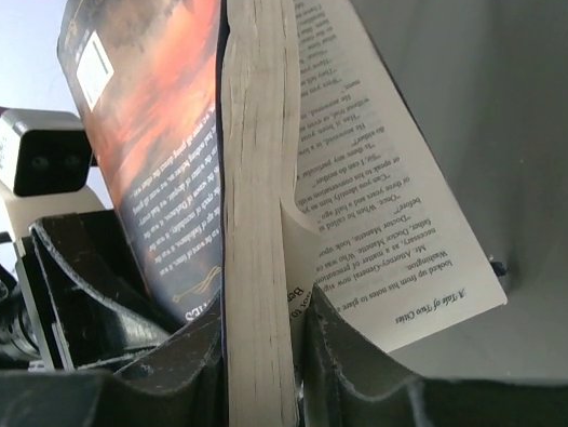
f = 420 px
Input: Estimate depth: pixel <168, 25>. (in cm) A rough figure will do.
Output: Pixel <168, 25> sits about 16 centimeters away.
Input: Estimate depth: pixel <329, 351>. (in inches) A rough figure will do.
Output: About 3 inches.
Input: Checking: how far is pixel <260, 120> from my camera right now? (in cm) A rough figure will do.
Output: The camera is 11 centimeters from pixel <260, 120>.
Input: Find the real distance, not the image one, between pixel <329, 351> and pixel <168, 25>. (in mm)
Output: About 132 millimeters apart.
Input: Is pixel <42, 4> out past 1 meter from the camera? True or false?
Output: False.
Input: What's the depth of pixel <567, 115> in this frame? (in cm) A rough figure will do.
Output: The depth is 16 centimeters.
